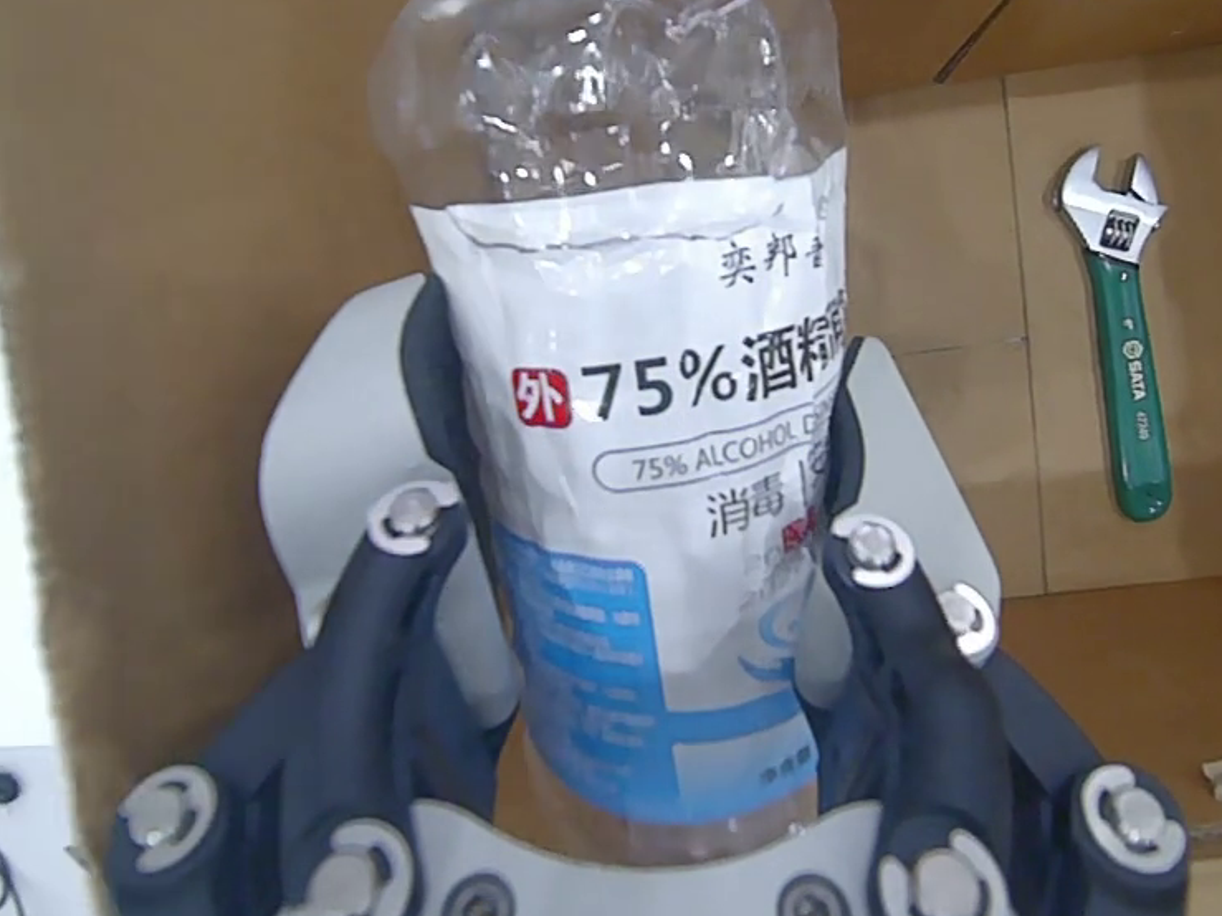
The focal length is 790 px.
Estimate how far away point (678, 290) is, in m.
0.094
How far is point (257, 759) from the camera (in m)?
0.072
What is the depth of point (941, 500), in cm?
10.2
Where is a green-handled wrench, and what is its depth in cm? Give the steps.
Location: (1123, 343)
Edge pixels: (1097, 148), (1171, 505)
Apparent size = √((1171 - 1097)² + (505 - 148)²) = 365 px
True size ≈ 15.1 cm
Depth = focal length × true size / apparent size = 790 × 15.1 / 365 = 32.7 cm
